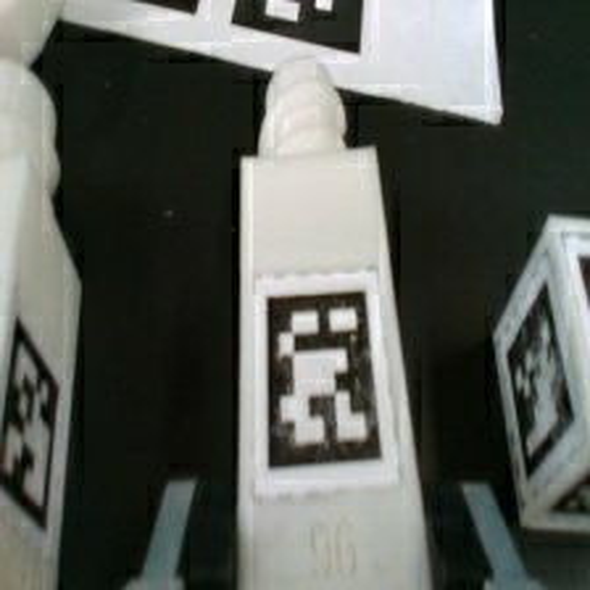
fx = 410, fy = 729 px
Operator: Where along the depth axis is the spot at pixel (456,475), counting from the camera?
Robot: 10.4 centimeters
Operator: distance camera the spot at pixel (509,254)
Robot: 12.7 centimeters
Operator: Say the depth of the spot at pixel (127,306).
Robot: 11.5 centimeters
